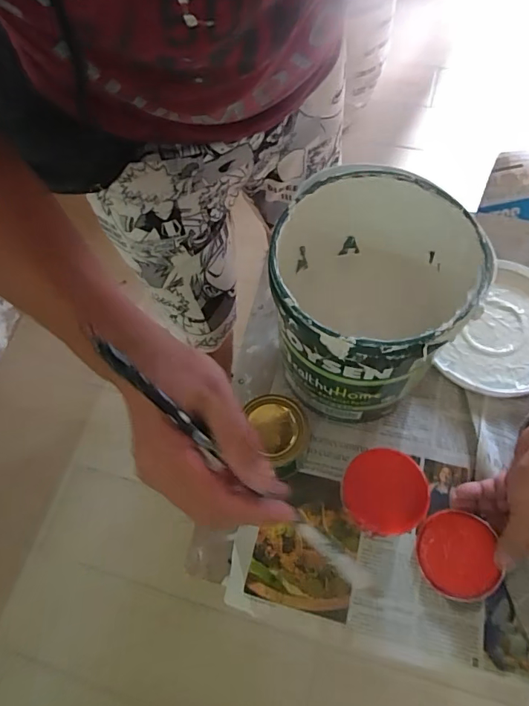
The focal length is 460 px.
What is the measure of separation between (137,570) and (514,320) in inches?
34.65

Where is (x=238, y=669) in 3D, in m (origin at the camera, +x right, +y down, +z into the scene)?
(-0.047, 0.583, 0.846)

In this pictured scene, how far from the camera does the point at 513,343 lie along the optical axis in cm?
53.3

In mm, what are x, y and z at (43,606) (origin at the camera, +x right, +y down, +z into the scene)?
(-456, 523, 948)

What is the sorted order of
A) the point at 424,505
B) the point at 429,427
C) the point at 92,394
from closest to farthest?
the point at 424,505 → the point at 429,427 → the point at 92,394

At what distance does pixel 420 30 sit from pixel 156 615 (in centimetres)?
186.6

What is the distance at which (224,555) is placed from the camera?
477mm

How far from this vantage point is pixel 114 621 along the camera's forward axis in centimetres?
92.9

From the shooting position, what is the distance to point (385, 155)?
5.025 ft

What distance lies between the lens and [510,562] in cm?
40.6

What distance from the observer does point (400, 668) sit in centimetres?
88.5

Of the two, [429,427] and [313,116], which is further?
[313,116]

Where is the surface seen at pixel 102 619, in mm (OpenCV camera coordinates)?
(-328, 540, 931)

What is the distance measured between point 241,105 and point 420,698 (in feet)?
3.355

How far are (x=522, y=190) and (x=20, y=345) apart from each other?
1.193m

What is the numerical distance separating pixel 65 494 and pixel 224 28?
107.5 cm

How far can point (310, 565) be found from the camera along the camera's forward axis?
1.512 feet

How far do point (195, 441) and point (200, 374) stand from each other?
0.144 ft

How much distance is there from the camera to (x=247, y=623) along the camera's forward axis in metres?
0.883

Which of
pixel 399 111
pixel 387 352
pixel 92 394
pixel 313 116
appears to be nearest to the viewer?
pixel 387 352

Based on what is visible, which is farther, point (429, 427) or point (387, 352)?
point (429, 427)

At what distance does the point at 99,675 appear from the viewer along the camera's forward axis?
86.9 centimetres

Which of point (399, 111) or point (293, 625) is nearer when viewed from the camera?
point (293, 625)
